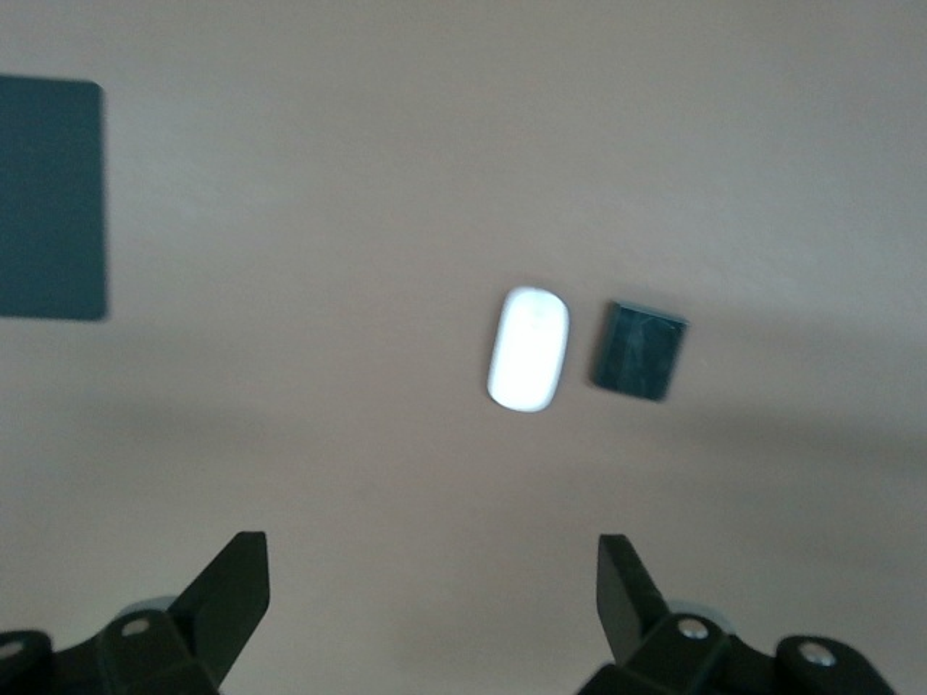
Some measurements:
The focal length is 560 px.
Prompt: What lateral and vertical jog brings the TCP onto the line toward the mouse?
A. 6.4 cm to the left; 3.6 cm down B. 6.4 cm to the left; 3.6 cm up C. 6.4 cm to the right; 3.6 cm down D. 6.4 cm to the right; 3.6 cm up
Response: D.

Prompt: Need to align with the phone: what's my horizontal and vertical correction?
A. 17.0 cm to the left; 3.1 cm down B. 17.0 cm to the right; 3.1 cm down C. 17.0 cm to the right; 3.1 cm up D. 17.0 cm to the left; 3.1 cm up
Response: C.

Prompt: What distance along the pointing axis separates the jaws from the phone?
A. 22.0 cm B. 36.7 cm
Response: B.

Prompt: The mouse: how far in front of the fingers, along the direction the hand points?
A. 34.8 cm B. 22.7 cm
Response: A.

